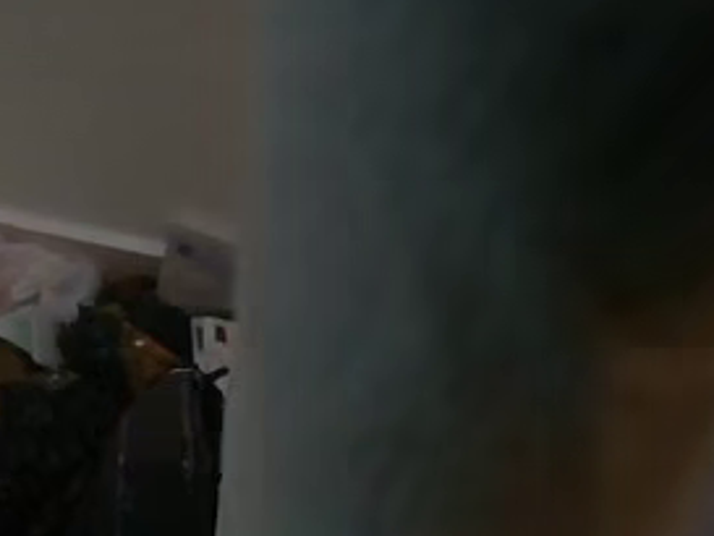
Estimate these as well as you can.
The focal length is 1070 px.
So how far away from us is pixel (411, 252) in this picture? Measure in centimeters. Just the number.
4.5

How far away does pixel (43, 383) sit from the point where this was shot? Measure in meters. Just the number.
0.684

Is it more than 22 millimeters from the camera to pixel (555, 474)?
Yes

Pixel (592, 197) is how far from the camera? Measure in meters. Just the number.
0.044

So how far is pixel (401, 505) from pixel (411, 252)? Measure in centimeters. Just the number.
1.2

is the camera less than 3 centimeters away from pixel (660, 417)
No

